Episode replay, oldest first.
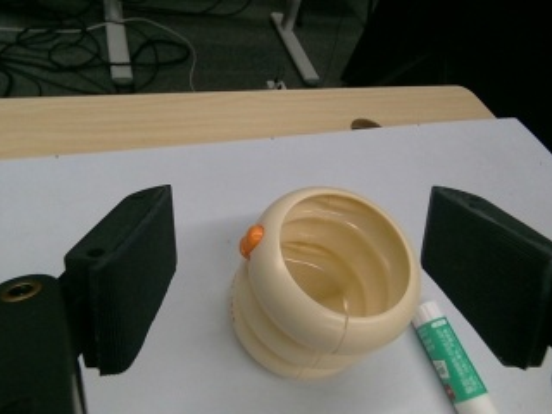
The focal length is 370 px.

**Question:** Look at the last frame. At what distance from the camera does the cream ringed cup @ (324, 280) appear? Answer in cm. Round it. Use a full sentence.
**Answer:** By my estimate, the cream ringed cup @ (324, 280) is 28cm from the camera.

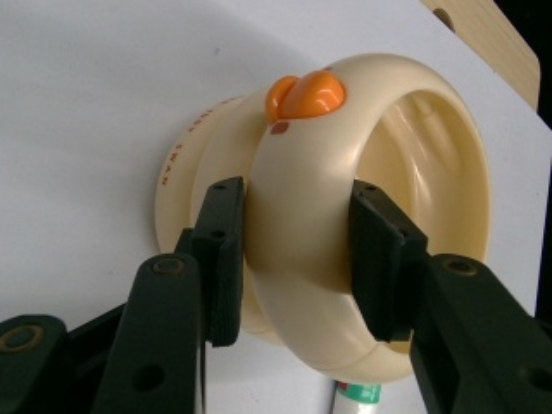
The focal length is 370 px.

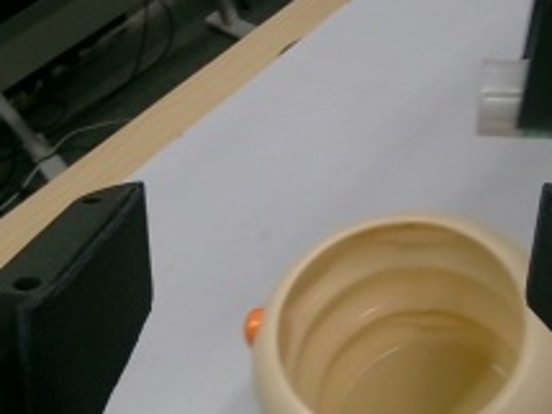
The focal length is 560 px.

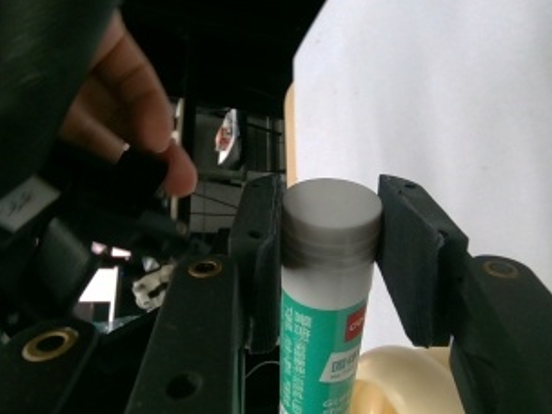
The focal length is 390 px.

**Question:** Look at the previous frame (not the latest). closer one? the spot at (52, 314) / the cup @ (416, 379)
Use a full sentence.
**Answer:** Looking at the spot at (52, 314) and the cup @ (416, 379), what sits nearer the lens is the spot at (52, 314).

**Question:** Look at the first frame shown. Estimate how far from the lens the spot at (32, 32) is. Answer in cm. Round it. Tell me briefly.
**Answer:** The depth of the spot at (32, 32) is 133cm.

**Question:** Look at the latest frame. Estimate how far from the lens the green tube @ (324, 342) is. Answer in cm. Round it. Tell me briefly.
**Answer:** The green tube @ (324, 342) appears at a camera distance of 11cm.

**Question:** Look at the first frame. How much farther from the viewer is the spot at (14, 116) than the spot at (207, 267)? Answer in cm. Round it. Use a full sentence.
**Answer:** The depth of the spot at (14, 116) exceeds that of the spot at (207, 267) by 6cm.

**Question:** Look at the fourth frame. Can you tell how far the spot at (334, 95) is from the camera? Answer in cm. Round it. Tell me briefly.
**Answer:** Measured from the camera, the spot at (334, 95) is 44cm away.

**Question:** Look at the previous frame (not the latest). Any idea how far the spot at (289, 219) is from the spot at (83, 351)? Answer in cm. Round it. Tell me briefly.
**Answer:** The spot at (289, 219) and the spot at (83, 351) are 28cm apart.

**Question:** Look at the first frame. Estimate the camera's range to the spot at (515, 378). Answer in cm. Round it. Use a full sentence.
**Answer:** By my estimate, the spot at (515, 378) is 30cm from the camera.

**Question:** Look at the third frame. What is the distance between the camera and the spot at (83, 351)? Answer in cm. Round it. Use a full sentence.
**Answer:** The spot at (83, 351) has a depth from the camera of 8cm.

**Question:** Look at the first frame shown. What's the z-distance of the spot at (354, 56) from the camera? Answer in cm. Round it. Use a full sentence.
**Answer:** In camera coordinates, the spot at (354, 56) has a depth of 144cm.

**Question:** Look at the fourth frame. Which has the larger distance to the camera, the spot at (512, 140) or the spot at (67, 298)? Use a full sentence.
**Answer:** Measured from the camera, the farther of the spot at (512, 140) and the spot at (67, 298) is the spot at (512, 140).

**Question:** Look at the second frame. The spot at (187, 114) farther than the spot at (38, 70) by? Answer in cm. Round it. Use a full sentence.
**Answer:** Along the depth axis, the spot at (187, 114) lies beyond the spot at (38, 70) by 4cm.

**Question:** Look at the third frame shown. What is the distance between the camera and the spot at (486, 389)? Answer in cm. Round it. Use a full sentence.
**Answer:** Relative to the camera, the spot at (486, 389) sits at a depth of 24cm.

